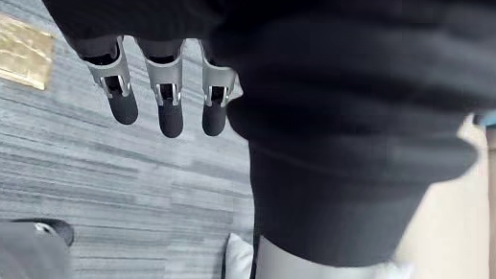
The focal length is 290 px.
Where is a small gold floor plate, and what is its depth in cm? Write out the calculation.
Position in the image: (14, 49)
Edge pixels: (6, 78), (25, 23)
Apparent span = sqrt((25 - 6)^2 + (78 - 23)^2) = 58 px
Real span: about 10.7 cm
Depth = focal length * real span / apparent span = 290 * 10.7 / 58 = 53.5 cm
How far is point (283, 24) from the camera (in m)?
0.061
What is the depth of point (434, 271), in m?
0.685
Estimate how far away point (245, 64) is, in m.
0.071
